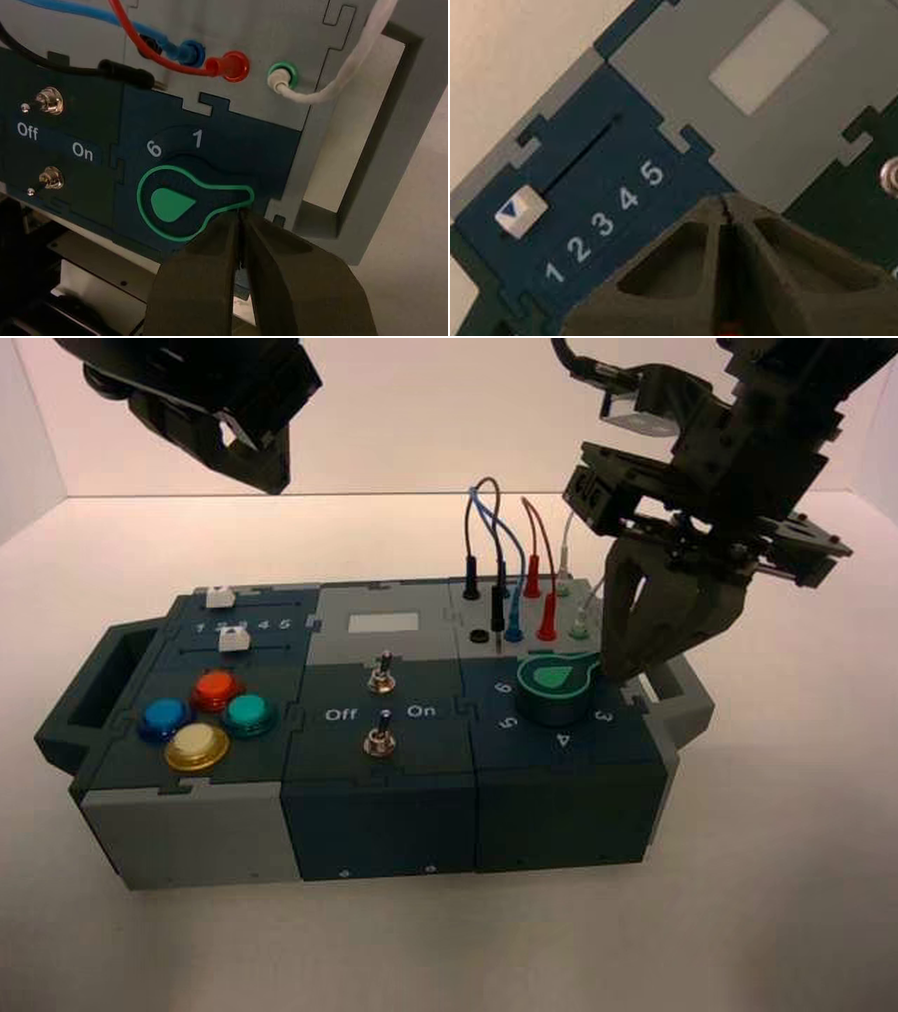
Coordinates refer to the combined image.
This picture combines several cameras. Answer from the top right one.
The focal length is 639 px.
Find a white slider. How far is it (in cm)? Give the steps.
Pixel: (519, 212)
Endpoints: (503, 230), (539, 194)
Span in pixels = √((539 − 503)² + (230 − 194)²) = 51 px
Actual span ≈ 2.1 cm
Depth = focal length × actual span ÷ span in pixels = 639 × 2.1 ÷ 51 = 26.3 cm
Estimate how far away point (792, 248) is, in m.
0.10
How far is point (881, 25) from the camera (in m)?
0.26
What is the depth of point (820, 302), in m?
0.08
